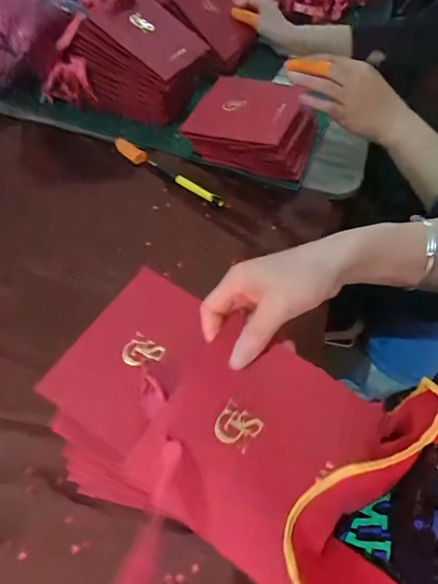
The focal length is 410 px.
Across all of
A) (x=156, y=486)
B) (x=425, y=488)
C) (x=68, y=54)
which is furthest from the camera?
(x=68, y=54)

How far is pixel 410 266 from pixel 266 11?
0.616m

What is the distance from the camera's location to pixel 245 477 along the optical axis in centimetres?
27.7

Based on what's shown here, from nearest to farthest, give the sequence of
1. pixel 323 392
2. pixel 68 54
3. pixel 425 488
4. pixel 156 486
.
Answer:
pixel 425 488
pixel 156 486
pixel 323 392
pixel 68 54

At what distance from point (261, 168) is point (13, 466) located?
440 mm

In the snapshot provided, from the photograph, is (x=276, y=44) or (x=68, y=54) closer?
(x=68, y=54)

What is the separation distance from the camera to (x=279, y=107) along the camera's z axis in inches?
21.87

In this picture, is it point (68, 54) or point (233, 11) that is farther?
point (233, 11)

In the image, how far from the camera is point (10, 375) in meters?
0.383

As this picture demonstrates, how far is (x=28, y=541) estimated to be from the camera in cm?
30.9

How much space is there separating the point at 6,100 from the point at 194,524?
2.184 feet

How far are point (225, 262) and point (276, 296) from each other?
7.54 inches

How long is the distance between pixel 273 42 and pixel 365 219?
0.431m

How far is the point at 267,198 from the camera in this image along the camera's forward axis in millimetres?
530

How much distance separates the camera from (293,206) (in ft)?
1.769

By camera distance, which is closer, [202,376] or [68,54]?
[202,376]

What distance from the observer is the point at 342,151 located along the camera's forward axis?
605mm

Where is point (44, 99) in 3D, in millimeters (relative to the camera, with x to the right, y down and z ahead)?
(-269, -298, 636)

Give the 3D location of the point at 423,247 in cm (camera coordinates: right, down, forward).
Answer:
(15.6, -3.4, 31.4)

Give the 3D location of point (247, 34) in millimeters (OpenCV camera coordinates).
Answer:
(52, -480, 765)

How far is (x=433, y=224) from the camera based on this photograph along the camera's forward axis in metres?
0.322

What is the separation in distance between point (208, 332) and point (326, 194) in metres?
0.343

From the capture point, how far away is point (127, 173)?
0.561 metres
